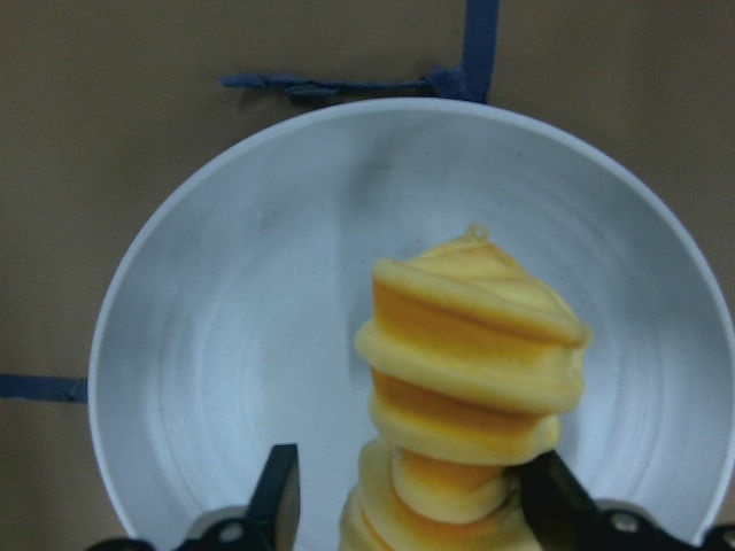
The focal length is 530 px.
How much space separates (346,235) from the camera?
176 millimetres

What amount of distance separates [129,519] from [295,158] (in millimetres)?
130

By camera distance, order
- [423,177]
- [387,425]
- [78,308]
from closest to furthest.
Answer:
1. [387,425]
2. [423,177]
3. [78,308]

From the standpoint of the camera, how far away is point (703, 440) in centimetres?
16.6

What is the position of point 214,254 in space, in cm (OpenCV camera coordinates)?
(-4.9, -0.7, 17.0)

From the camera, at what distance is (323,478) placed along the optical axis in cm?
19.8

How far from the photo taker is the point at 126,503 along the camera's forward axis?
17.6 centimetres

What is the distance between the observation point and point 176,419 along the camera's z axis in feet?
0.608

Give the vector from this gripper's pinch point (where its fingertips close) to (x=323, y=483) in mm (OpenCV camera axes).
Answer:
(-29, 20, 39)

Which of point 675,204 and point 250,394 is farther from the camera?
point 250,394

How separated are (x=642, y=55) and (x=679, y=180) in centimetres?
4.0

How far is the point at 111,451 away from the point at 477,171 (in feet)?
0.481

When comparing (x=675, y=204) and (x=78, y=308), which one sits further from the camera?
(x=78, y=308)

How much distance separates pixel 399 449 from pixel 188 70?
0.132 meters

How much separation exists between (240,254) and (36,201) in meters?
0.075

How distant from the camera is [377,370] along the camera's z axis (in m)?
0.139

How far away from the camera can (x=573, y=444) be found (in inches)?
7.51

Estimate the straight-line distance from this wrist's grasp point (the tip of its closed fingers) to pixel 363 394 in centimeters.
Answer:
3.6

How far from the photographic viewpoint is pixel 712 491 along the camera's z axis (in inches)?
6.48

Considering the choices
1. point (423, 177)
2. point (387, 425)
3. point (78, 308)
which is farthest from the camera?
point (78, 308)

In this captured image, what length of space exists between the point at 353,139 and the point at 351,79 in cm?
2.6

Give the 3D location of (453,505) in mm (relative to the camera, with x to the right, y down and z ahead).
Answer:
(21, 59, 138)

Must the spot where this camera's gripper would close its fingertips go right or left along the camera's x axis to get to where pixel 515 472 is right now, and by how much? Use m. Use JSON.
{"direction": "right", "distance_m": 0.027}

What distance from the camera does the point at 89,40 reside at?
0.168 m

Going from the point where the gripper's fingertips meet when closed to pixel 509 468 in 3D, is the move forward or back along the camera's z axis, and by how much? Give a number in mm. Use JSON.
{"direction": "back", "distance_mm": 18}

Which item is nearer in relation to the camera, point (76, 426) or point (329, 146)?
point (329, 146)

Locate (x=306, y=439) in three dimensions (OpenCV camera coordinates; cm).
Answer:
(-2.3, 6.0, 19.5)
